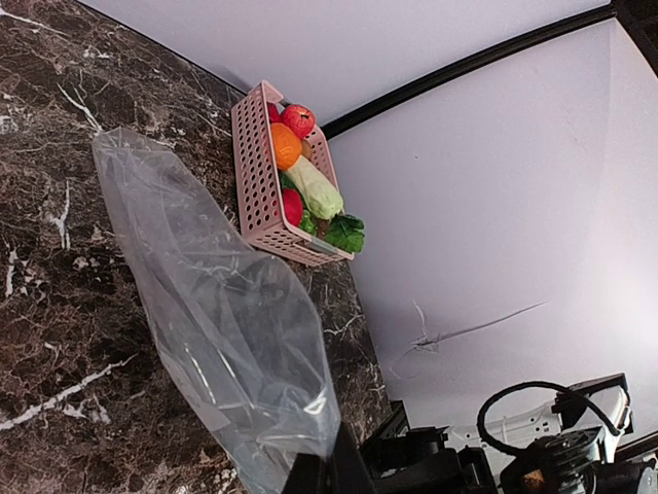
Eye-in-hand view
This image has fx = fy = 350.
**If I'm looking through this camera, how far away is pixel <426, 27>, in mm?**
Approximately 628 mm

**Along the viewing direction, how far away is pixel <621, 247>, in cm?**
Approximately 58.4 cm

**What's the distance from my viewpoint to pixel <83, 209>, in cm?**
Approximately 28.5 cm

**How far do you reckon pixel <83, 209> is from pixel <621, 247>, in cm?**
Approximately 94.5 cm

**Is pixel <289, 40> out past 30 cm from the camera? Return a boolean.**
True

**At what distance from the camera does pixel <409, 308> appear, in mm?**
Approximately 808 mm

